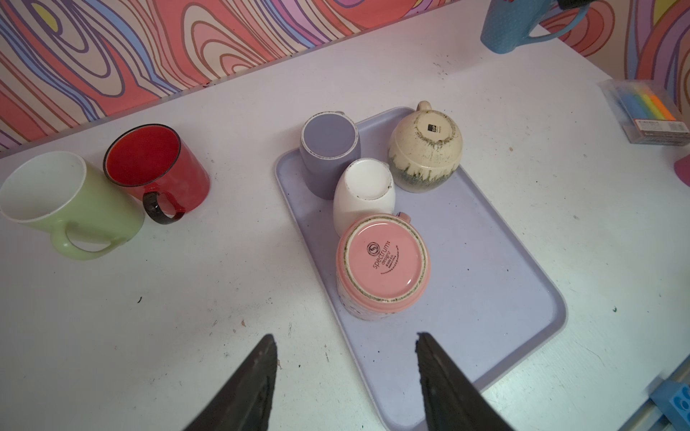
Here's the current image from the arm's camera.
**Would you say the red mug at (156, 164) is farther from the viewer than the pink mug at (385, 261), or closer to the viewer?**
farther

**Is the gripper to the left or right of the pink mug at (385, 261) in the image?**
left

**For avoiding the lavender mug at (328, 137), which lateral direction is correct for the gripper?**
right

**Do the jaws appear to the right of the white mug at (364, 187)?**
nope

